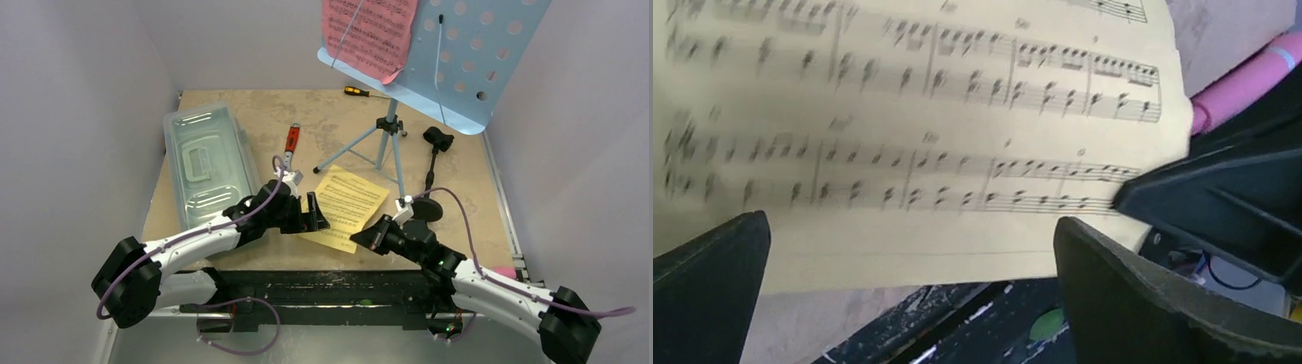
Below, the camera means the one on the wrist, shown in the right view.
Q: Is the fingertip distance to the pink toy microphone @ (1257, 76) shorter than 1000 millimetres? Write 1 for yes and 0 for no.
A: 1
